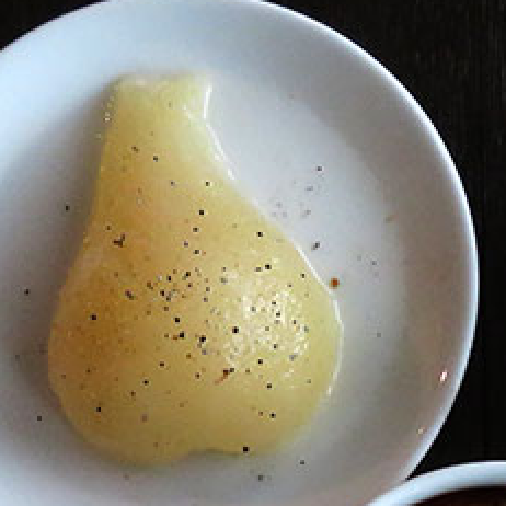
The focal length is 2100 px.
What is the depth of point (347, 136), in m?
0.525
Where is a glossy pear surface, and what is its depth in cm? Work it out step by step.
Location: (185, 296)
Edge pixels: (145, 82), (215, 450)
Size in the image = √((215 - 145)² + (450 - 82)²) = 375 px
True size ≈ 9.1 cm
Distance from the camera = focal length × true size / size in the image = 2100 × 9.1 / 375 = 51.0 cm
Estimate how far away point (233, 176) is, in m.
0.524
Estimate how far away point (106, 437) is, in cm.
51.5
